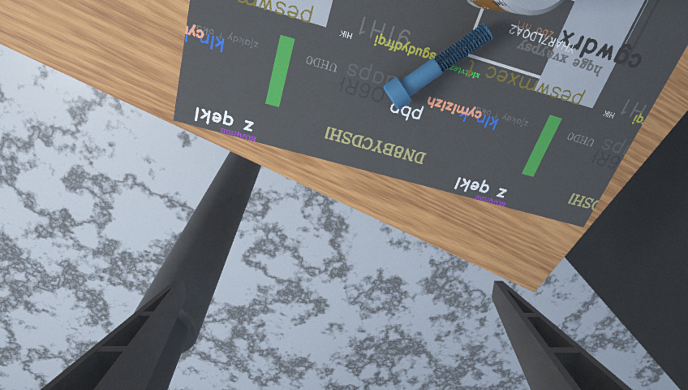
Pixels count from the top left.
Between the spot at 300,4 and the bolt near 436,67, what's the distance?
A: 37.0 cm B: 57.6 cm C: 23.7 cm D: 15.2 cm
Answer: D: 15.2 cm
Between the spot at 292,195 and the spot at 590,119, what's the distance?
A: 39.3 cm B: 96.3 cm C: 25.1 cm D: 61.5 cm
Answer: B: 96.3 cm
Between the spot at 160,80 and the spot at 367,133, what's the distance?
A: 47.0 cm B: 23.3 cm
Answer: B: 23.3 cm
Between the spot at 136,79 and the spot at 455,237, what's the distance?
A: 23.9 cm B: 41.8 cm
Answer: B: 41.8 cm
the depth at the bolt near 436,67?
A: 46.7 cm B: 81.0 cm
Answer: A: 46.7 cm
